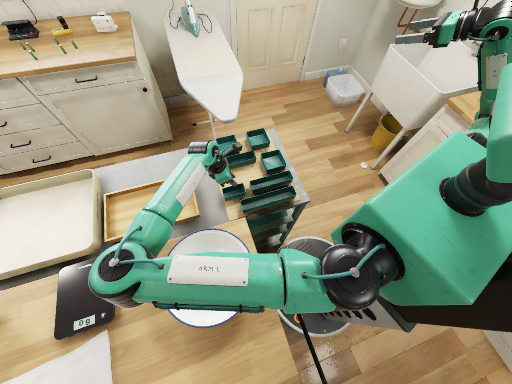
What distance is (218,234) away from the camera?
0.741 meters

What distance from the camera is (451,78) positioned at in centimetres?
163.1

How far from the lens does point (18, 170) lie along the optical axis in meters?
1.781

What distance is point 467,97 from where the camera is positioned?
129.6 cm

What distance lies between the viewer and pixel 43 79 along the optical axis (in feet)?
4.303

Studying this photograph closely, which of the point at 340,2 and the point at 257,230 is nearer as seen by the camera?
the point at 257,230

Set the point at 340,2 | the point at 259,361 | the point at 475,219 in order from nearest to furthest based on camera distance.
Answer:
the point at 475,219, the point at 259,361, the point at 340,2

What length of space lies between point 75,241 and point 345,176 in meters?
1.987

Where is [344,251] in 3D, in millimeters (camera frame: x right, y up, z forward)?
(156, -105, 377)

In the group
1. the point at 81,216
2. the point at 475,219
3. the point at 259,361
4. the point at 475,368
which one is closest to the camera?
the point at 475,219

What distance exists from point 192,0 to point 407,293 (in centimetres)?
226.4

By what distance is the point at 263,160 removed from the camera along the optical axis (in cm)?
101.3

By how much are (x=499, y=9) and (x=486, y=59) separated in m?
0.121

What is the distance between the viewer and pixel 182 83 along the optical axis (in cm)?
121.1

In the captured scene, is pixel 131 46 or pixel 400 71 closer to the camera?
pixel 131 46

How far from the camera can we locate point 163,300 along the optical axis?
367mm

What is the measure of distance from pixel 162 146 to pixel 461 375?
2.834 metres

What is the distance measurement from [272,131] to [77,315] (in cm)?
109.4

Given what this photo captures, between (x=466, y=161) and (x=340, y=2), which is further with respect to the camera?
(x=340, y=2)

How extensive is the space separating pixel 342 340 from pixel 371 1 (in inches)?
119.59

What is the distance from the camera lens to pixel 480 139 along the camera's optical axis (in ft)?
1.703

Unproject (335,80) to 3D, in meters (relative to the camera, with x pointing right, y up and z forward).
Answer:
(0.939, 1.317, 2.520)

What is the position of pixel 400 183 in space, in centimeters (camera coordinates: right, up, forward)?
(27.0, 1.6, 39.8)
